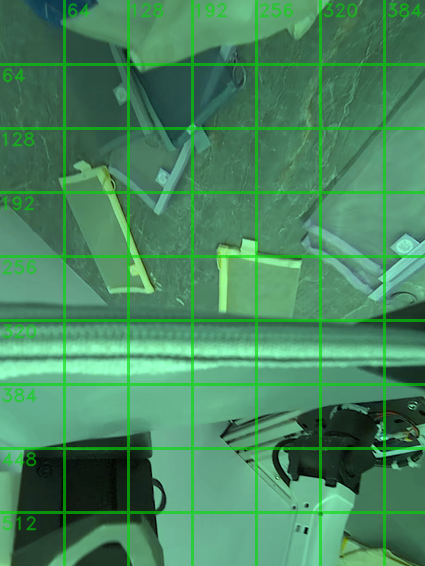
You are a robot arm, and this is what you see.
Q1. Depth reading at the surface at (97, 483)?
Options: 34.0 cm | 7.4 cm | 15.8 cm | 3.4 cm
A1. 15.8 cm

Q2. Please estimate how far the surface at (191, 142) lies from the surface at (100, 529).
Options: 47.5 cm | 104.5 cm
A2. 47.5 cm

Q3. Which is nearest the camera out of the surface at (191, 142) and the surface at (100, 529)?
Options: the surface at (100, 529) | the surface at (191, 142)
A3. the surface at (100, 529)

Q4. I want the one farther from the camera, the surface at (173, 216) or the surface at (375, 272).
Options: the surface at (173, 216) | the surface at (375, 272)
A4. the surface at (173, 216)

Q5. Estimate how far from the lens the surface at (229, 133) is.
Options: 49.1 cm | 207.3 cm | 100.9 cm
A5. 49.1 cm

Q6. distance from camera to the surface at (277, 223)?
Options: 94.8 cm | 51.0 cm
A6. 51.0 cm

